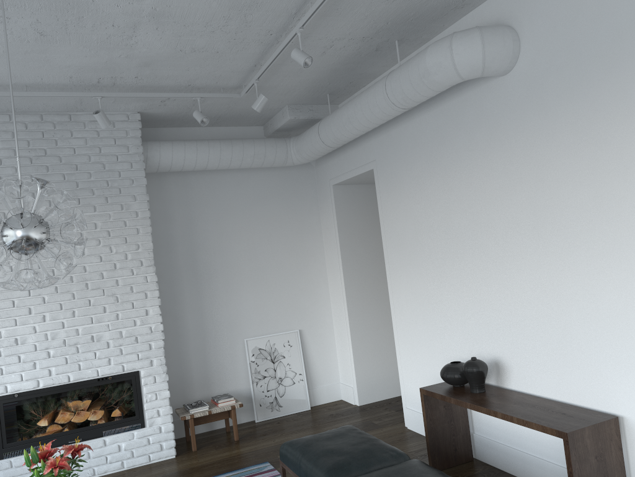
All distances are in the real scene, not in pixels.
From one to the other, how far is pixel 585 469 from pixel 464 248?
5.61ft

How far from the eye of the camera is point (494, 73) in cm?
351

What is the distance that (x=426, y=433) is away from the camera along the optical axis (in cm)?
404

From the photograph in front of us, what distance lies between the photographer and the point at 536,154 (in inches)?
133

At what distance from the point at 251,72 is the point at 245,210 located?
6.42 feet

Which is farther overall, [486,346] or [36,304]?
[36,304]

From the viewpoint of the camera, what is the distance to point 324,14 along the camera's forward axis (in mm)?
3568

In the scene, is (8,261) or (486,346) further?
(486,346)

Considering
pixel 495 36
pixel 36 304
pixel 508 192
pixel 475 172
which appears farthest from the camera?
pixel 36 304

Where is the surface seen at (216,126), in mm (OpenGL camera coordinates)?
(-1106, 1229, -6036)

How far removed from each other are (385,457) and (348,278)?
9.73ft

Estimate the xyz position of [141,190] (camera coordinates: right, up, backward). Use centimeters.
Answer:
(-164, 45, -512)

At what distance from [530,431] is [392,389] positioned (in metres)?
2.64

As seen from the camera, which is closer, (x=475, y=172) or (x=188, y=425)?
(x=475, y=172)

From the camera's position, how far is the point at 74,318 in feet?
15.8

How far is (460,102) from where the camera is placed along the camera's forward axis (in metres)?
3.99

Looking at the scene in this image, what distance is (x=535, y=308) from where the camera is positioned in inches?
139

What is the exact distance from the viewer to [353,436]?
3600 millimetres

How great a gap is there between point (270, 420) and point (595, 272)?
391 centimetres

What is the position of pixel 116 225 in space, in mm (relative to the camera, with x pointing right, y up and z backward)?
(-1830, 121, -5002)

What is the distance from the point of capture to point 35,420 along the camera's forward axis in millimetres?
4645

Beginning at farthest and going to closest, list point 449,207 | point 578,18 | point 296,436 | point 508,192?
point 296,436 → point 449,207 → point 508,192 → point 578,18

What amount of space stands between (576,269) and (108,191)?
390 cm
